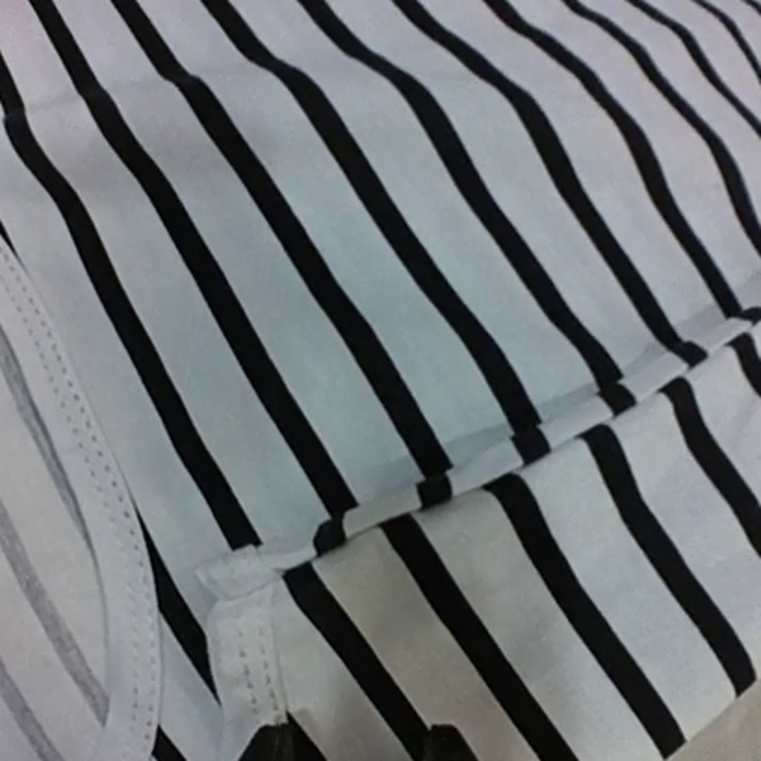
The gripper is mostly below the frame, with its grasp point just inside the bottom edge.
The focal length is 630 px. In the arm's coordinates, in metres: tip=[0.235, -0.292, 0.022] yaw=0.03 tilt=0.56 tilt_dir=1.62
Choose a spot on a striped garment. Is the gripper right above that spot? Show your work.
Striped garment: pixel (370, 368)
Going straight down, the gripper lands at: (358, 732)
Gap right in the image ≈ 0.002 m
Gap up in the image ≈ 0.067 m
Image right, in the arm's axes = (cos(yaw), sin(yaw)) = (cos(0.03), sin(0.03)) = (1.000, 0.030)
Image up, in the arm's axes = (-sin(yaw), cos(yaw)) = (-0.030, 1.000)
Move = gap right × image right + gap up × image up = 0.002 × (1.000, 0.030) + 0.067 × (-0.030, 1.000) = (0.000, 0.067) m
Target = tip + move = (0.235, -0.292) + (0.000, 0.067) = (0.235, -0.225) m
Distance to move = √(0.000² + 0.067²) = 0.067 m
Lined up (within 0.02 m)? 0.067 ≥ 0.02, so no
